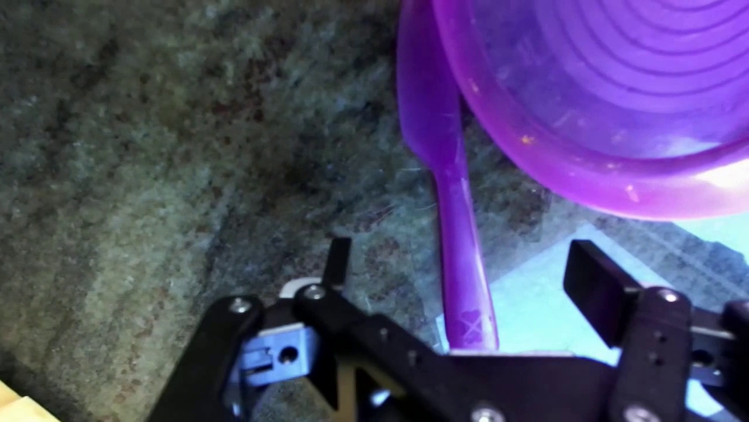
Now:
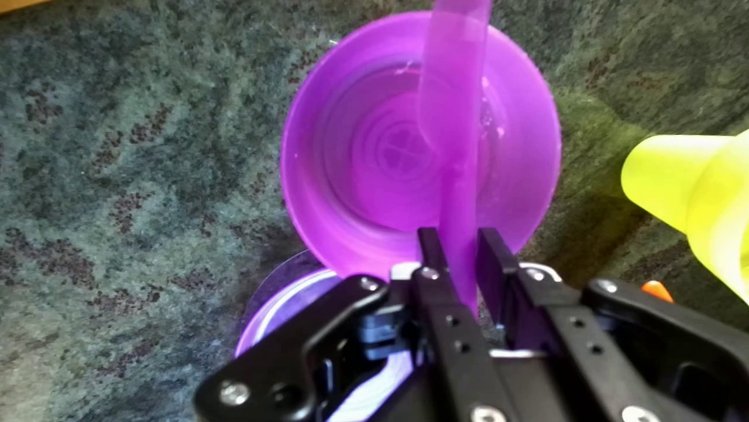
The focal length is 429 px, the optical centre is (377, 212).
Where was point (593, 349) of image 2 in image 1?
on the gripper
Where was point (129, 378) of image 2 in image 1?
[274, 120]
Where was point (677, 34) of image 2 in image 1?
out of view
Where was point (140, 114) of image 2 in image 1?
out of view
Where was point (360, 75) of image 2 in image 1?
out of view
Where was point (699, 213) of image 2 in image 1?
out of view
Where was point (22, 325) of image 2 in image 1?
[48, 35]
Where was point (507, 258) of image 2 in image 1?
on the gripper
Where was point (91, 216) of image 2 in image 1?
out of view
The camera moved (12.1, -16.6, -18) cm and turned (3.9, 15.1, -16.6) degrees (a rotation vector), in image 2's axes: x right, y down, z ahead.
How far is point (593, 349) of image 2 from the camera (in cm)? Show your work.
In image 1: it moves with the camera, so can't triangulate
Depth by eye ≈ 8.8 cm
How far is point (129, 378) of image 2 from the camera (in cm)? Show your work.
In image 1: (274, 120)
Lens distortion: small
Corrected for the turn = (274, 120) rotated by (-3.9, -15.1, 16.6) degrees = (178, 98)
Disparity in y = 98 - 378 = -280 px
Pixels from centre = 98 - 212 = -114 px
Depth = (focal length · move down - pixels from centre · move ahead) / disparity = (429 · (-16.6) - (-114) · (-18)) / (-280) = (-7121.4 - 2052) / (-280) = -9173.4 / (-280) = 32.8 cm
